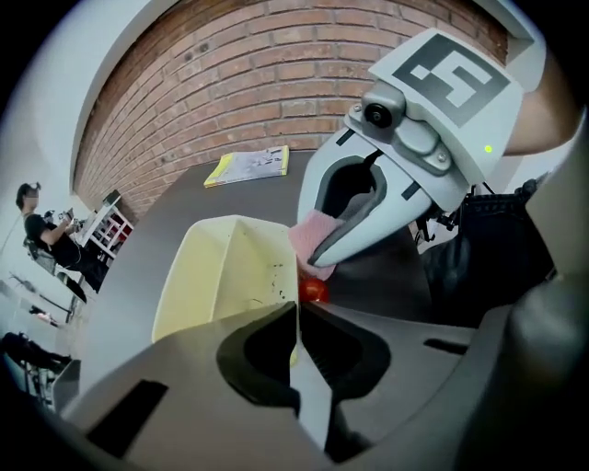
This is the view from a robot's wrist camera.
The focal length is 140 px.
From the camera, how far is the point at (392, 226) (centimetres)? 8.1 cm.
How far is the point at (294, 145) beyond the point at (372, 237) as seen from the camera (centimetres)? Something like 37.4 cm.
distance camera the point at (338, 280)
(Unit: centimetres) It's about 18.7 cm away.
Quick one: the point at (397, 279) nearer the lens than the point at (371, 142)? no
What's the range from the camera to the point at (384, 160) (centimetres)? About 8.1 cm.
